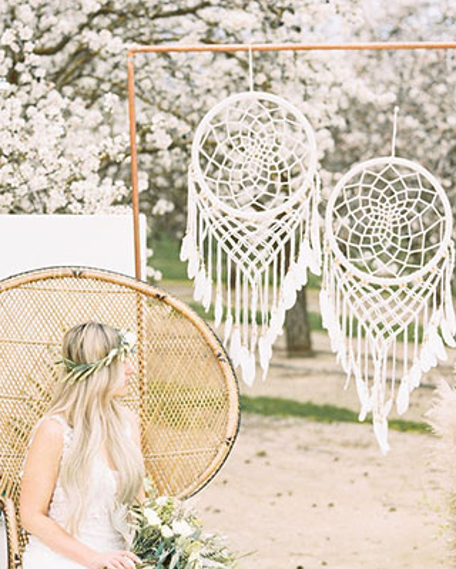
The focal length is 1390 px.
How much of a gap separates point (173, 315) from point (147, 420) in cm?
40

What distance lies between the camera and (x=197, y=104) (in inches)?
423

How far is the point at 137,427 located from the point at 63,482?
1.91 ft

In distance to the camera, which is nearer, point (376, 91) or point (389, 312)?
point (389, 312)

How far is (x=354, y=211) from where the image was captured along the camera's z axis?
5.40m

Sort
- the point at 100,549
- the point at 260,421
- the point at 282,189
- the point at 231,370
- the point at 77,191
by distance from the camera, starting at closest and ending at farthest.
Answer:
the point at 100,549 < the point at 231,370 < the point at 77,191 < the point at 282,189 < the point at 260,421

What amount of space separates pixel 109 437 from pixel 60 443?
16 centimetres

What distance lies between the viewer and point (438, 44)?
5.12 metres

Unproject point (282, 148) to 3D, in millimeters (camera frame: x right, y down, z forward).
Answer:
(215, -532, 5459)

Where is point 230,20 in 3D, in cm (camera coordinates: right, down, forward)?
(2, -192, 1019)

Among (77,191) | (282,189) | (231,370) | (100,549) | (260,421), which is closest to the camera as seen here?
(100,549)

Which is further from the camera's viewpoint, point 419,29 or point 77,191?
point 419,29

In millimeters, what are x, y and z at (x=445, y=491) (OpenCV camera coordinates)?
(787, 751, 5016)

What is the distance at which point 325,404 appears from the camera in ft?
45.2

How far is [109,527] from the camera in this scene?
4223 millimetres

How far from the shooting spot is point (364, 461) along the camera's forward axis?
36.6 feet

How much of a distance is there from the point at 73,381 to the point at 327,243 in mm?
1398

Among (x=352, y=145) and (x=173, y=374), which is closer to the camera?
(x=173, y=374)

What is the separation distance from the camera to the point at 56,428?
420 centimetres

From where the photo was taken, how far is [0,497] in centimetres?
457

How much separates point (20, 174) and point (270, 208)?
4076mm

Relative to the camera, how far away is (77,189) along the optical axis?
30.0 ft

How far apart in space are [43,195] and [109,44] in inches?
50.5
